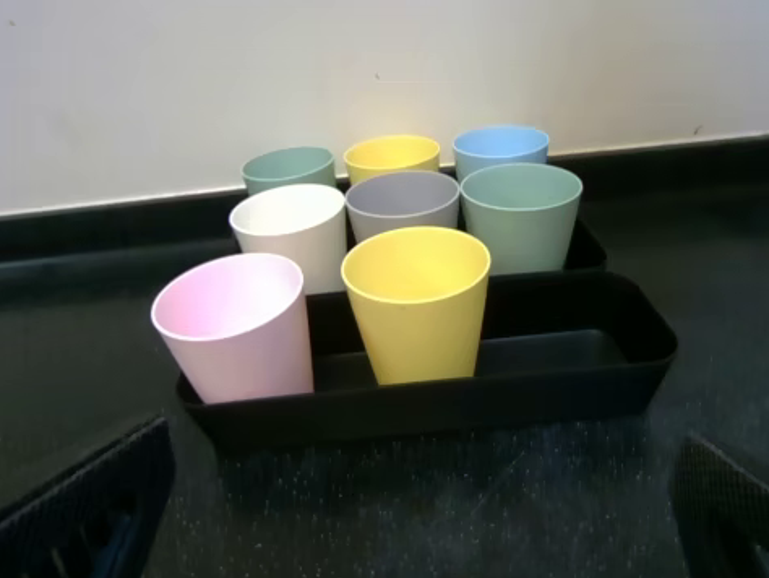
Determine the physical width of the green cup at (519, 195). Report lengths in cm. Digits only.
7.7
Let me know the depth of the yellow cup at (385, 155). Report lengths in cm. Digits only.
49.3
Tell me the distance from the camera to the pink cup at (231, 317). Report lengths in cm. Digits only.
33.4
